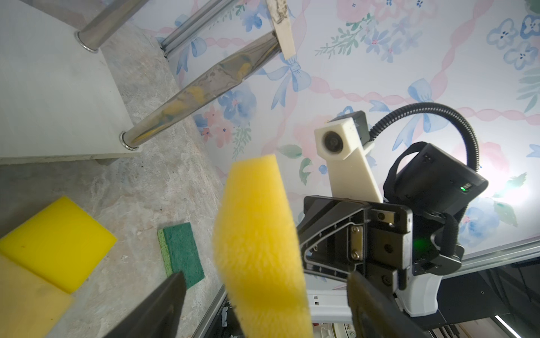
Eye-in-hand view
[request] If the robot's leftward approach in the camera view was meant to end in line with the dark green sponge @ [175, 237], which error did it make, stopped short or overshot?
[reply] Stopped short
[request] Moving a pointer rightward across the image, is the orange-yellow sponge @ [60, 243] reached after the dark green sponge @ [175, 237]?
[reply] No
[request] In the OpenGL convention, where the camera looks down the negative z axis, which object has a z value nearer to zero, the dark green sponge @ [175, 237] or the orange-yellow sponge @ [60, 243]?
[reply] The orange-yellow sponge
